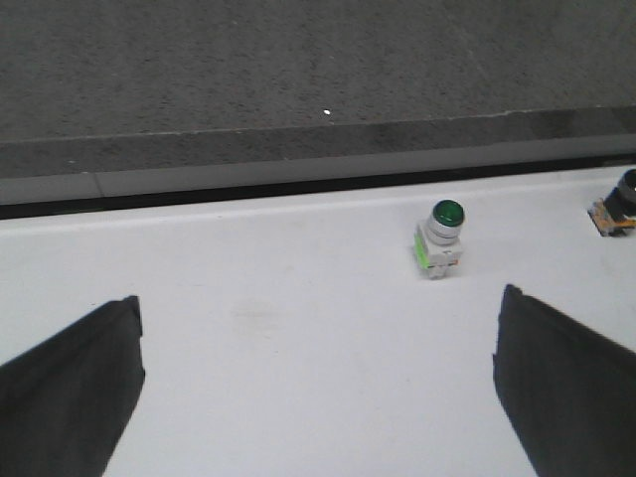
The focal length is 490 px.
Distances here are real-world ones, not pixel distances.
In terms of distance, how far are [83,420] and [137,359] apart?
19 mm

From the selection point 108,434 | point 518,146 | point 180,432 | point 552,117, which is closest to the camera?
point 108,434

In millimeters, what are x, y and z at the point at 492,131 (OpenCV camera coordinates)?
(162, -79, 458)

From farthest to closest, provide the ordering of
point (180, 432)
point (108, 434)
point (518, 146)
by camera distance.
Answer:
1. point (518, 146)
2. point (180, 432)
3. point (108, 434)

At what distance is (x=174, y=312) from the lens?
39.9cm

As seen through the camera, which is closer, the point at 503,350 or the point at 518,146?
the point at 503,350

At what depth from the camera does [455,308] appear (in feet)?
1.39

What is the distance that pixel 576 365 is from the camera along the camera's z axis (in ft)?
0.24

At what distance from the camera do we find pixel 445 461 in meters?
0.35

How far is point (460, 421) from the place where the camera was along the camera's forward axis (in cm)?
36.4

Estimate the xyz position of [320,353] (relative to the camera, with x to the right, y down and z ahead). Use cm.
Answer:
(0.1, 10.9, 38.8)

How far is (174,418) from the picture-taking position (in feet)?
1.14

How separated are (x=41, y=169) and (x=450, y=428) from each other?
376 mm

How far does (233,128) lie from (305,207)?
0.12 metres

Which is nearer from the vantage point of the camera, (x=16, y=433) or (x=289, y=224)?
(x=16, y=433)

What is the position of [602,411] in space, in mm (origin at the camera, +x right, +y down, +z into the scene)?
(40, 28, 69)

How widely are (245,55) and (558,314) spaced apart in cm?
43.6

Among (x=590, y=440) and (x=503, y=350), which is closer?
(x=590, y=440)

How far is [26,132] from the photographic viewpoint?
37.8 centimetres

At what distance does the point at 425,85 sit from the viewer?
0.46m

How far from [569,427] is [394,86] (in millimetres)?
413

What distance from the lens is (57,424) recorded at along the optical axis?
0.228 ft

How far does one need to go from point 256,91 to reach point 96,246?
0.20 m
